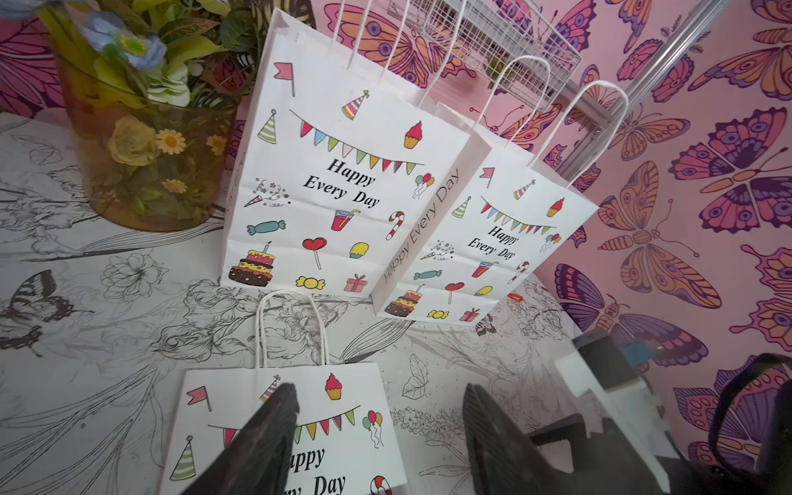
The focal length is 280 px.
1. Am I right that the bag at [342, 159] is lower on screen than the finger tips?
No.
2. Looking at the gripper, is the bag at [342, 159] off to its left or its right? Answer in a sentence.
The lateral correction needed for the bag at [342, 159] is to the left.
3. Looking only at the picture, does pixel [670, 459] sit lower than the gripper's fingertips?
Yes.
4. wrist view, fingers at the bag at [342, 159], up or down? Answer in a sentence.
To point straight at the bag at [342, 159], the robot's hand shifts in its camera picture up.
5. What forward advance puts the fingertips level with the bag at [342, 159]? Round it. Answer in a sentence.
The forward distance from the fingertips along the approach axis to the bag at [342, 159] is 22cm.
